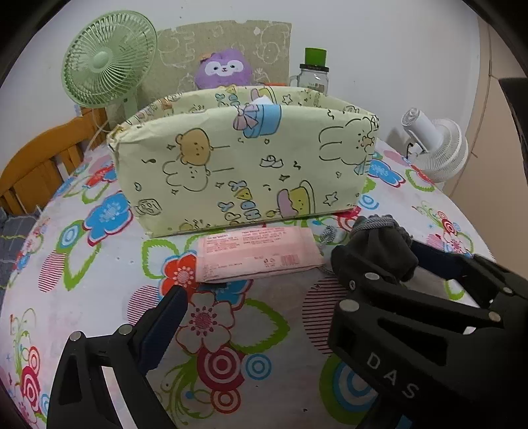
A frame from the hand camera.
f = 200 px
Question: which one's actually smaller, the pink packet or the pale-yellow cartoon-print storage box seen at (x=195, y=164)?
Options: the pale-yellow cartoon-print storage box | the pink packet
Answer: the pink packet

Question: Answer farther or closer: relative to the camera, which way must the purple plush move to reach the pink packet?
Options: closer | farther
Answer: closer

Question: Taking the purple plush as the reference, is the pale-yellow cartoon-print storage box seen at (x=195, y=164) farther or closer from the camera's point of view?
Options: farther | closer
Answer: closer

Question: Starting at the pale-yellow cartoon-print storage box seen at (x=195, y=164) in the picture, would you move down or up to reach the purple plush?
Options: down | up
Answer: up

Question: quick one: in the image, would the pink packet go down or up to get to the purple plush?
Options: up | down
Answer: up

